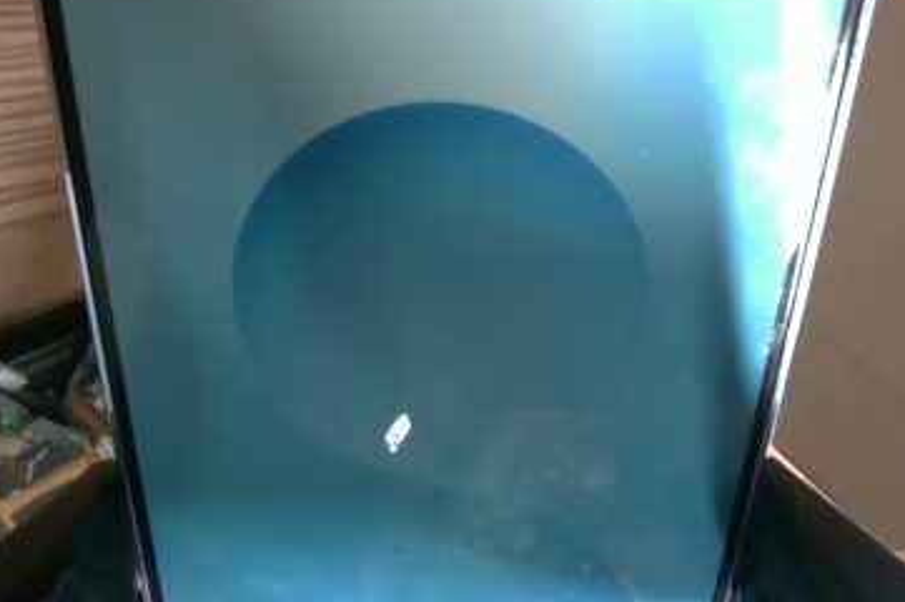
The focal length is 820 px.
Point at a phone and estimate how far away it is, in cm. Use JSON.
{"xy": [460, 8], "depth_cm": 6.9}
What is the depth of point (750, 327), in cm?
8.0
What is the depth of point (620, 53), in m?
0.070
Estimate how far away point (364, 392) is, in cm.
8.4
